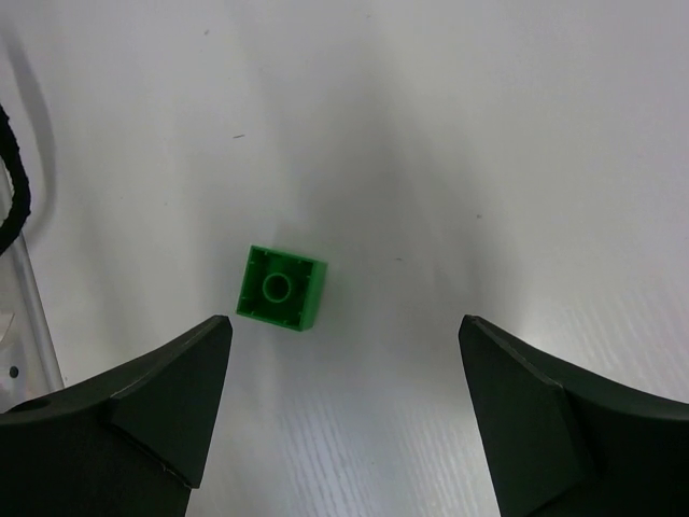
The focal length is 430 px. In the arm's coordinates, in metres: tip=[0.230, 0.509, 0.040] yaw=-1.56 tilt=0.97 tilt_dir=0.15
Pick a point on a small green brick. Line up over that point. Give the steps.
Small green brick: pixel (283, 282)
Spot straight below the gripper: (366, 320)
Offset right in the image ≈ -0.036 m
Offset up in the image ≈ 0.017 m
Image right, in the arm's axes = (cos(yaw), sin(yaw)) = (cos(-1.56), sin(-1.56)) = (0.011, -1.000)
Image up, in the arm's axes = (-sin(yaw), cos(yaw)) = (1.000, 0.011)
Move = offset right * image right + offset up * image up = -0.036 * (0.011, -1.000) + 0.017 * (1.000, 0.011) = (0.017, 0.036) m
Goal = tip + move = (0.230, 0.509) + (0.017, 0.036) = (0.247, 0.545) m
Distance to move = sqrt(0.017^2 + 0.036^2) = 0.040 m
Lined up to begin with (within 0.02 m)? 0.040 >= 0.02, so no
